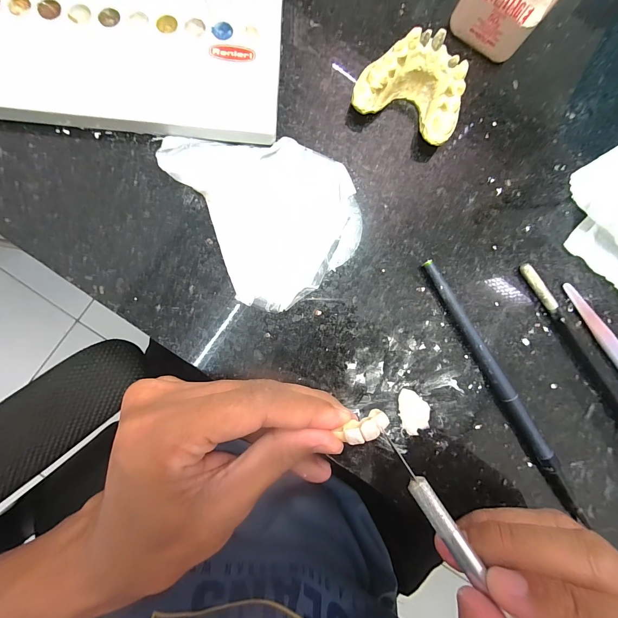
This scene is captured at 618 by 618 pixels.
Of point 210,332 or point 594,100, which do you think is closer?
point 210,332

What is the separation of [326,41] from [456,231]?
0.128 m

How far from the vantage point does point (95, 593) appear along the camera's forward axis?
13.1 centimetres

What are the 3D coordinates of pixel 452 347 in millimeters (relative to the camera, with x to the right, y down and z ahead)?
(79, 21, 167)

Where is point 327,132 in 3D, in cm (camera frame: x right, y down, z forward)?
(1.0, -9.7, 16.6)

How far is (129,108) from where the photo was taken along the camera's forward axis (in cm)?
15.3

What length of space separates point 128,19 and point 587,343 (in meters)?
0.296

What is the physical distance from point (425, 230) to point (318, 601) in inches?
11.22

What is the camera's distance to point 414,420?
16.4 cm

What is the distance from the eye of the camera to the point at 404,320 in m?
0.166

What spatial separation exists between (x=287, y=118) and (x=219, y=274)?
3.62 inches

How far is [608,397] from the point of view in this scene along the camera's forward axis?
0.169m

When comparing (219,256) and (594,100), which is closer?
(219,256)

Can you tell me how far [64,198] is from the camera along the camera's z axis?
0.154 meters

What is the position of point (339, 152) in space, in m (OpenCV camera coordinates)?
(0.017, -0.086, 0.167)

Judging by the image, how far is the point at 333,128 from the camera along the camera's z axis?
167 mm

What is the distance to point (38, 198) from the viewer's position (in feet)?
0.499

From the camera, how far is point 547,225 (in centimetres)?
17.4

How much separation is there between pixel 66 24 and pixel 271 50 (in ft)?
0.326

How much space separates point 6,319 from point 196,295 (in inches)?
52.53
